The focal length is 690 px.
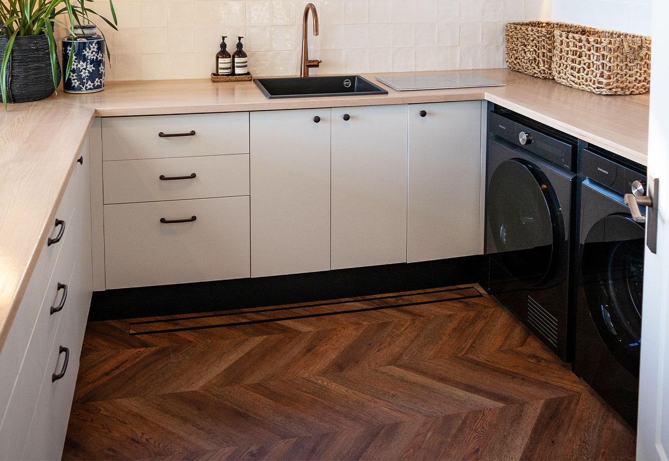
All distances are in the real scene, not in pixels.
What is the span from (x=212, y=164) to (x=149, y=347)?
0.73 m

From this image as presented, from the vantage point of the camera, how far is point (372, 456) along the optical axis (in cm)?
197

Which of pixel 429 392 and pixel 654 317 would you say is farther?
pixel 429 392

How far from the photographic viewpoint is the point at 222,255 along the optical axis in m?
2.77

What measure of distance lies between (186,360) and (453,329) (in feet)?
3.40

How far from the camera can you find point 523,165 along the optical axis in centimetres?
250

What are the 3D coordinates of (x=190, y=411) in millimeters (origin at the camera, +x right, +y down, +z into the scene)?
(-457, 574, 2172)

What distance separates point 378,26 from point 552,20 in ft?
2.96

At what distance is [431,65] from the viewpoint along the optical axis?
335 cm

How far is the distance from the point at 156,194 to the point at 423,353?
3.86 ft

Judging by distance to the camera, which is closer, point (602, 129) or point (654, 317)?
point (654, 317)

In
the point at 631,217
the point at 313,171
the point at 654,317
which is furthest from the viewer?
the point at 313,171

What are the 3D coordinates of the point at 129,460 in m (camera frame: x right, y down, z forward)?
(-0.58, 0.65, 1.95)

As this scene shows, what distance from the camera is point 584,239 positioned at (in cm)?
214

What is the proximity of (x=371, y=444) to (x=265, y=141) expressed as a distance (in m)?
1.22

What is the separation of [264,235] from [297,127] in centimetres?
46

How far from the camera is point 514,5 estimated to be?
11.0 ft

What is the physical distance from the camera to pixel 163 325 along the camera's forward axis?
9.06ft

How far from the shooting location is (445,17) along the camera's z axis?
330cm

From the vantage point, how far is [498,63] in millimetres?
3416

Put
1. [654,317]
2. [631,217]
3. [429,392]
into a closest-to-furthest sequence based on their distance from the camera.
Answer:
1. [654,317]
2. [631,217]
3. [429,392]

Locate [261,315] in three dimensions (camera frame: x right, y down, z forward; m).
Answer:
(-0.31, 0.36, 2.86)
